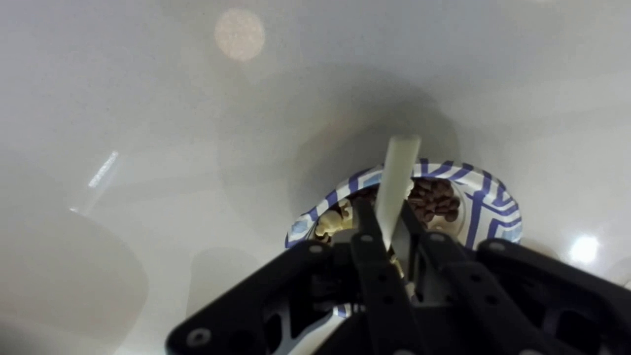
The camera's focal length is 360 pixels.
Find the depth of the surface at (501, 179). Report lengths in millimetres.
Approximately 240 millimetres

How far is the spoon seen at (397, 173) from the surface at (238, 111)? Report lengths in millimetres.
Approximately 99 millimetres

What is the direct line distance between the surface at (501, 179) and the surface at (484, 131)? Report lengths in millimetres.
Approximately 44 millimetres

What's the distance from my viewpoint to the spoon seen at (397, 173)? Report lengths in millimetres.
Approximately 151 millimetres

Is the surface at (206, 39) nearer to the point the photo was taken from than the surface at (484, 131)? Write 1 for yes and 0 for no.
1

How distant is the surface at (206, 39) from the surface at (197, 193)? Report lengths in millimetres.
Approximately 101 millimetres

